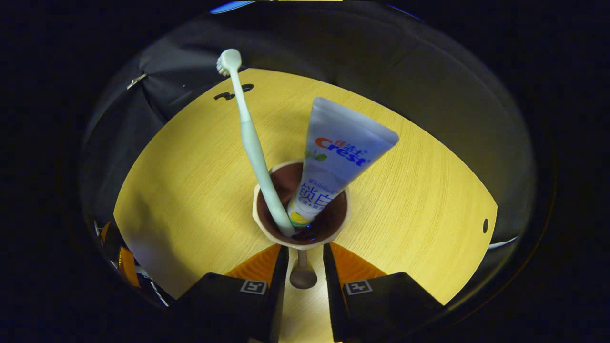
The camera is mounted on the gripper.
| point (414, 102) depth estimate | 24.2 cm |
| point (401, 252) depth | 18.5 cm |
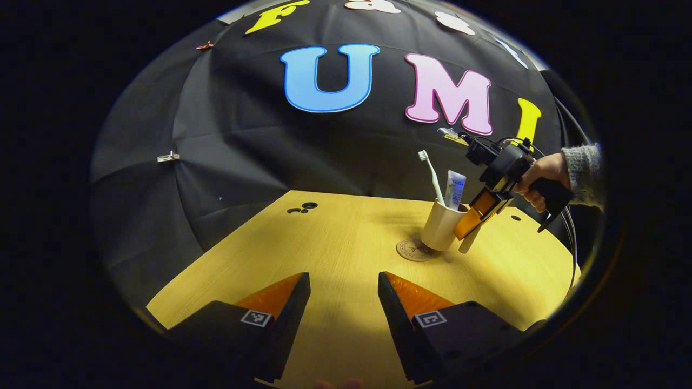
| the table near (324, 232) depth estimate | 42.4 cm |
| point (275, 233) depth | 40.3 cm |
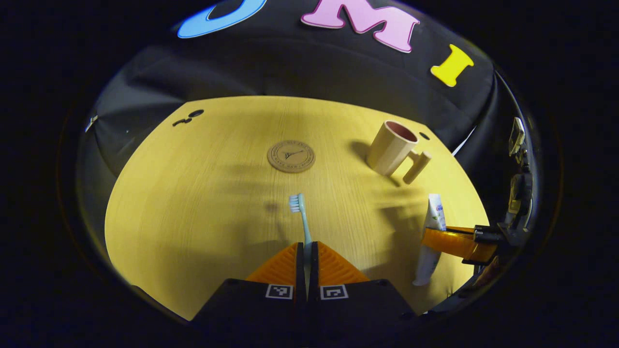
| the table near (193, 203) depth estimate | 19.3 cm |
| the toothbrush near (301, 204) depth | 16.1 cm |
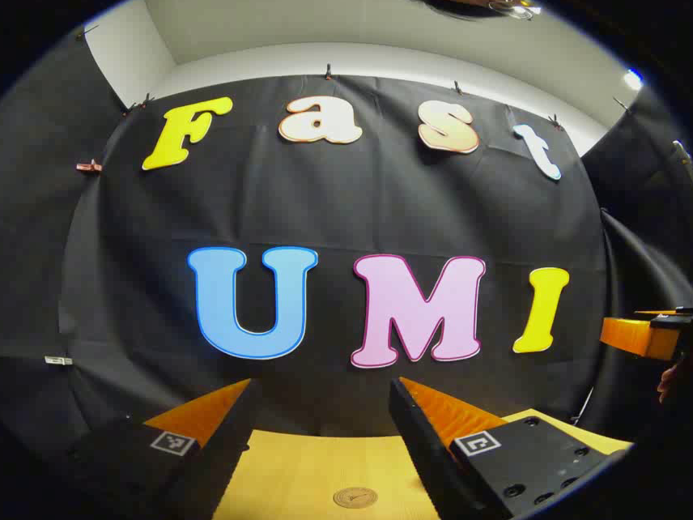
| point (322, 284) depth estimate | 60.1 cm |
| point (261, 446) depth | 53.6 cm |
